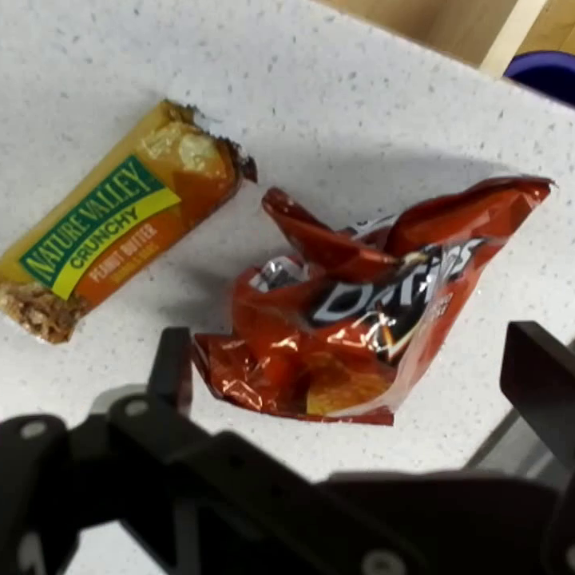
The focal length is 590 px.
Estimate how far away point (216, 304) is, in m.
0.27
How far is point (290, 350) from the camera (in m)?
0.22
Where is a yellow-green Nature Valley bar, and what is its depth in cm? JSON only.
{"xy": [105, 223], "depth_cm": 22.7}
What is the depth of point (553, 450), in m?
0.14
